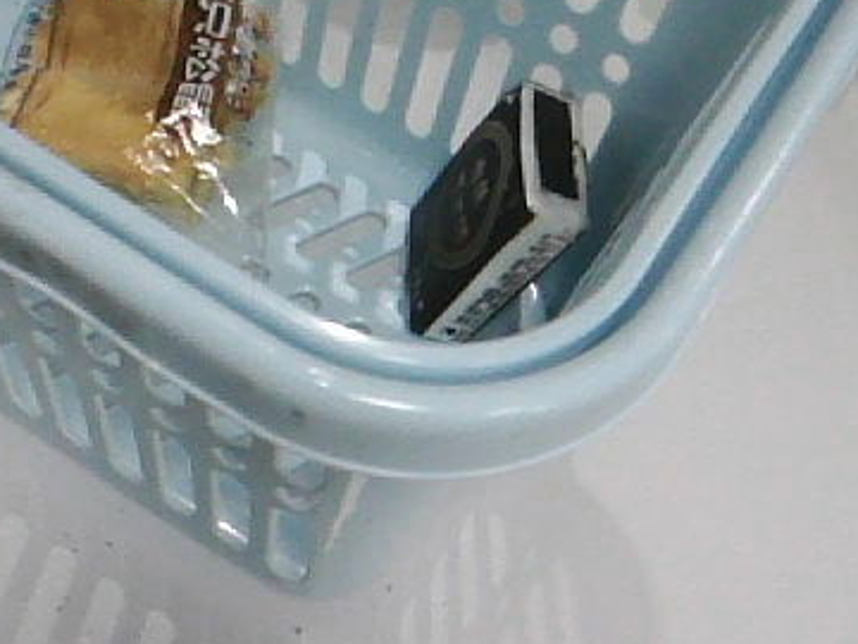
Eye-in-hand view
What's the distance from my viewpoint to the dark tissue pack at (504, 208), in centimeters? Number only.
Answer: 35.9
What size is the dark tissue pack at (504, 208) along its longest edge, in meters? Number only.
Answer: 0.083
